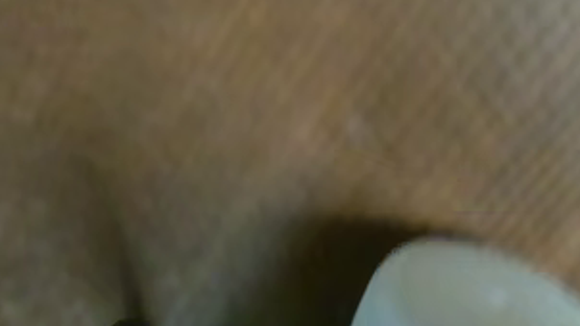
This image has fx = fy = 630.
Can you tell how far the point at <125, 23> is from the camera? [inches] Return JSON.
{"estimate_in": 3.1}
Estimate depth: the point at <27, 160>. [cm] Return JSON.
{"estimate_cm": 8.9}
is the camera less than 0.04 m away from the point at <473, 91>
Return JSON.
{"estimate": false}
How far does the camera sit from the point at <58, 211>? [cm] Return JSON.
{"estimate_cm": 9.2}
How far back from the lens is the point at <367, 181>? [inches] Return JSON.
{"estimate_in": 3.4}
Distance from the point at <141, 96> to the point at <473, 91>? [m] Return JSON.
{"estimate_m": 0.044}
